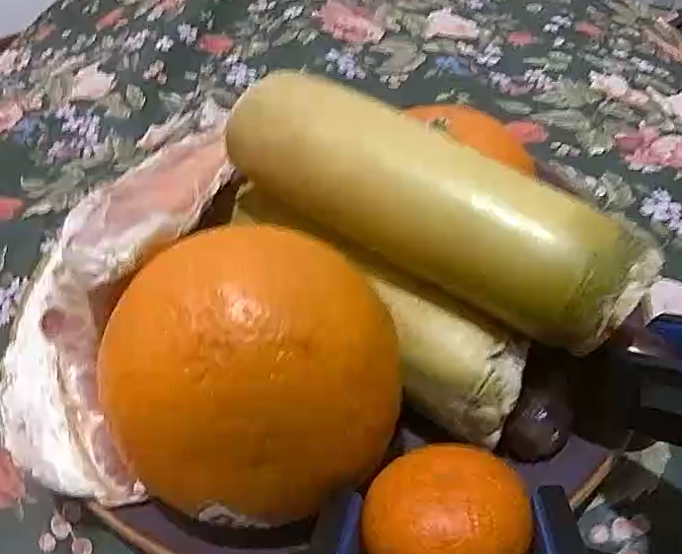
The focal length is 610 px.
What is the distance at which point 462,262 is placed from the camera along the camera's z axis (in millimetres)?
135

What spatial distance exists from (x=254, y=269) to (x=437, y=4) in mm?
367

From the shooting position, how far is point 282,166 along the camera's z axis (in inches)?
6.02

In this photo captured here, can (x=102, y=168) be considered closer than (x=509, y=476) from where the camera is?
No

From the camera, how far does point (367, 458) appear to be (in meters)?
0.12

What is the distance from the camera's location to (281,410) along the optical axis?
0.11 m

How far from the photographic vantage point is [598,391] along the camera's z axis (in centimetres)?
14.3

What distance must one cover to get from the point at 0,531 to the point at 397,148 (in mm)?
144

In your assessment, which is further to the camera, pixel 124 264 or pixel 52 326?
pixel 52 326

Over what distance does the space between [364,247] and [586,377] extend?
2.63 inches

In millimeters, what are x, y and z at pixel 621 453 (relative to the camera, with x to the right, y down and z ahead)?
(69, 44, 135)

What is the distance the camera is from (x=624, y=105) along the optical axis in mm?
309

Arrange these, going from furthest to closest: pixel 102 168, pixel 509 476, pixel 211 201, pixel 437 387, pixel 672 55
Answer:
pixel 672 55 → pixel 102 168 → pixel 211 201 → pixel 437 387 → pixel 509 476

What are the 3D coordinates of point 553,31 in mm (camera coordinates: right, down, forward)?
(140, -176, 382)

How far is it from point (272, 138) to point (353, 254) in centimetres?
3.7

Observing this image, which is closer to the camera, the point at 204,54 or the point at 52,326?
the point at 52,326

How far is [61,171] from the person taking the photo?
0.28 metres

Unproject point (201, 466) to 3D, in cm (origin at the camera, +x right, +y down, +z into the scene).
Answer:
(-2.7, 3.5, 11.0)

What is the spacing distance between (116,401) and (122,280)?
0.084ft

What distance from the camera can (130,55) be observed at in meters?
0.38

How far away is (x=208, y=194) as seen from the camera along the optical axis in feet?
0.54

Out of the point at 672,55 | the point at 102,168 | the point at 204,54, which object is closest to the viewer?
the point at 102,168

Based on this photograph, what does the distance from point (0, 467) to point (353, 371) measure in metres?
0.11
